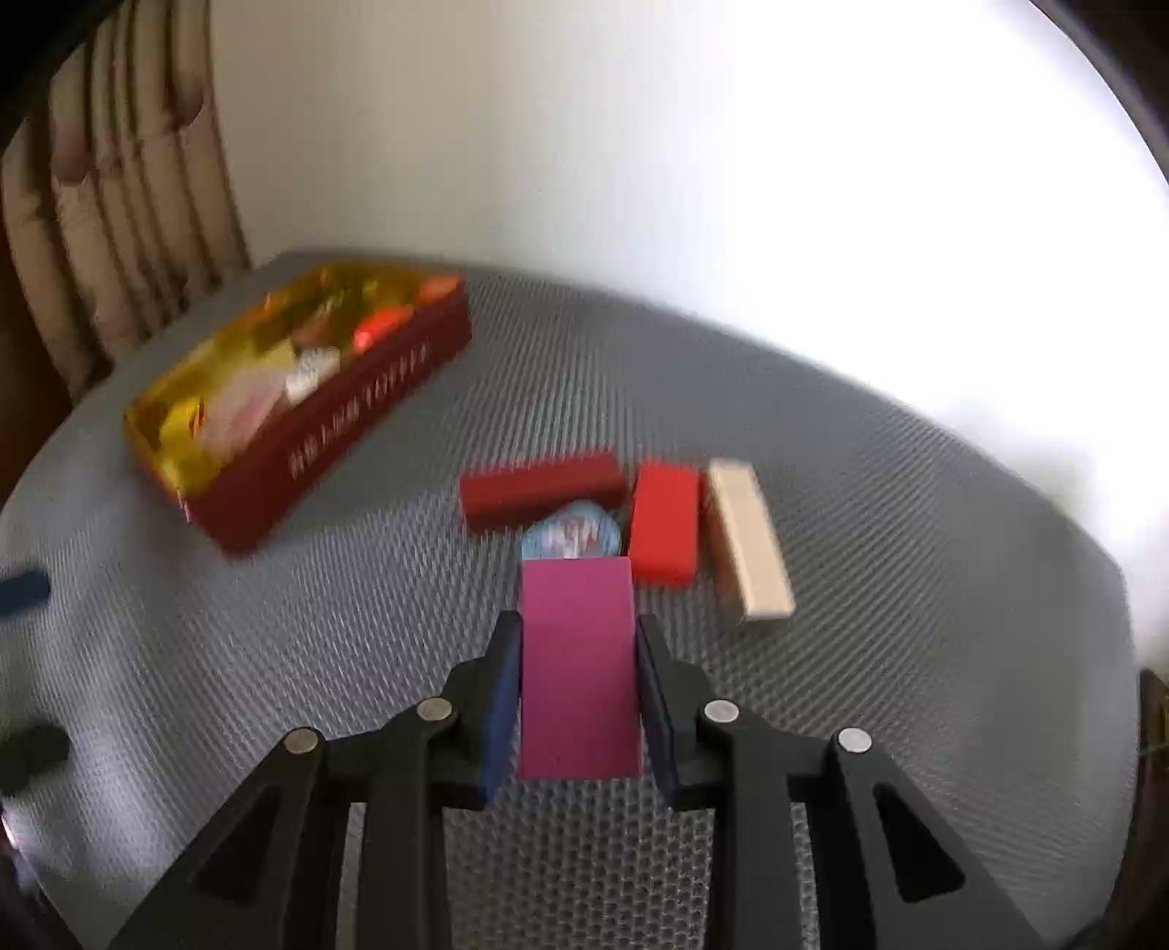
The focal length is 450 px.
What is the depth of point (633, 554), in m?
0.206
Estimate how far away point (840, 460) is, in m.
0.271
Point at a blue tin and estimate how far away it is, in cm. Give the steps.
Pixel: (573, 532)
Edges: (523, 532), (619, 527)
Size in the image = sqrt((619 - 523)**2 + (532 - 527)**2) = 96 px
True size ~ 4.6 cm
Depth = focal length * true size / size in the image = 450 * 4.6 / 96 = 21.6 cm
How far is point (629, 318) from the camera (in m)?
0.368
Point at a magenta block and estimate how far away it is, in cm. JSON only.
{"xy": [577, 673], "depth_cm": 10.6}
